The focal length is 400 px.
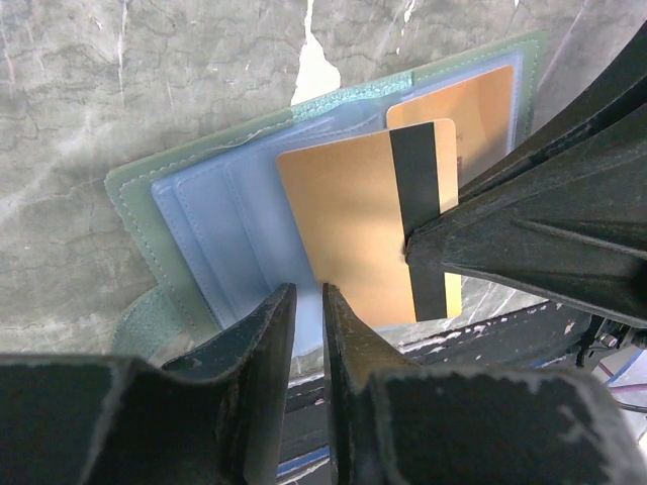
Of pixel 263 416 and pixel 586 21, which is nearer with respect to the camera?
pixel 263 416

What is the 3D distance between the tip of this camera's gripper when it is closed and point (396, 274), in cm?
2.8

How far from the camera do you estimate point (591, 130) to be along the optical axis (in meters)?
0.113

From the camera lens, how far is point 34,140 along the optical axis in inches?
3.90

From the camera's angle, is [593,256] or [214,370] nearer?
[214,370]

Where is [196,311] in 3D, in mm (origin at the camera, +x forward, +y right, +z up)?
(142, -45, -24)

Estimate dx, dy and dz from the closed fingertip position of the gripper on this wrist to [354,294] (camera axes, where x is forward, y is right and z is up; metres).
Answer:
(0.009, 0.011, -0.001)

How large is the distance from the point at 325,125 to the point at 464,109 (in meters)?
0.054

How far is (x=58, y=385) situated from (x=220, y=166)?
0.096m

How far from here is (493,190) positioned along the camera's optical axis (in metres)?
0.123

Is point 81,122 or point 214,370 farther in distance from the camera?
point 81,122

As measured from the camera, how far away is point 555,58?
16.8 centimetres

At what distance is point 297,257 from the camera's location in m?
0.147

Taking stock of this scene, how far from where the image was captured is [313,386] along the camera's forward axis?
0.637ft

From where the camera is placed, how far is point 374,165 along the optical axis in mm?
129

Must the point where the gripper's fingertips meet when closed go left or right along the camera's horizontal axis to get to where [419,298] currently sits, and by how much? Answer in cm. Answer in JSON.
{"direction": "right", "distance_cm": 3.7}

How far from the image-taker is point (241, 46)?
11.1 cm

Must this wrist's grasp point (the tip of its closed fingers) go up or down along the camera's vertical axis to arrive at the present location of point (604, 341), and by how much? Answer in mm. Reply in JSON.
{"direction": "down", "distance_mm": 60}

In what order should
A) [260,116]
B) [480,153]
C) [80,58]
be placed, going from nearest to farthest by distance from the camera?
[80,58], [260,116], [480,153]

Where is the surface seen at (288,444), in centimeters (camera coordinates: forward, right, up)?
(20.6, -1.8, -10.4)

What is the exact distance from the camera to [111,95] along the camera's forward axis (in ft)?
0.335

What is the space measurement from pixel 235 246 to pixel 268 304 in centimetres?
2.9

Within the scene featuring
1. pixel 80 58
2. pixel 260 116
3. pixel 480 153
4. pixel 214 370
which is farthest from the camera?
pixel 480 153

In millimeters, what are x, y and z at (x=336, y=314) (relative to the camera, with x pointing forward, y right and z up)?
(108, 4, -19)

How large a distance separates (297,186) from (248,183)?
0.053 ft

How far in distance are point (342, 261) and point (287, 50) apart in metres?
0.074

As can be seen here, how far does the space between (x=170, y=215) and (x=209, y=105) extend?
3.5 centimetres
